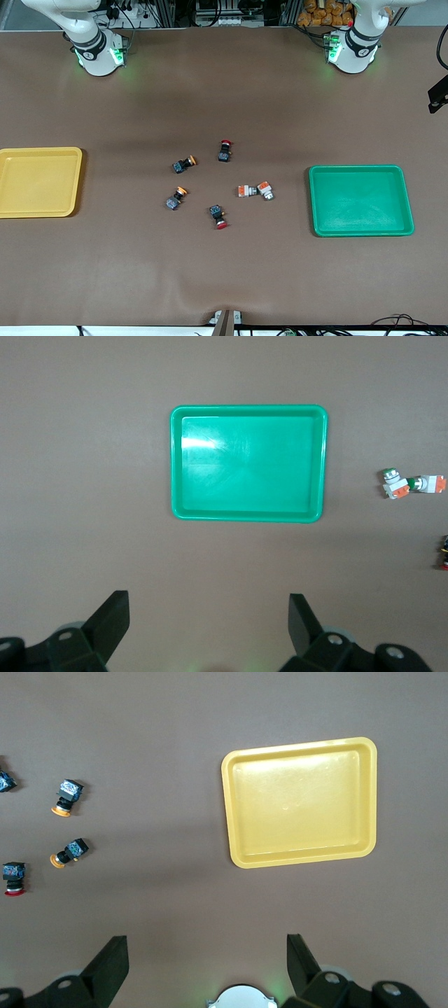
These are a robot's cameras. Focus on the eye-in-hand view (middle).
the point at (65, 474) range from camera: 25.6 inches.
depth at the green tray at (248, 462): 24.2 inches.
the point at (381, 585) distance from the green tray at (248, 462): 16.9 inches.
viewer distance to the point at (38, 514): 26.3 inches.
the point at (381, 585) distance to camera: 25.3 inches.
the point at (99, 618) vs the point at (232, 589) farther: The point at (232, 589).
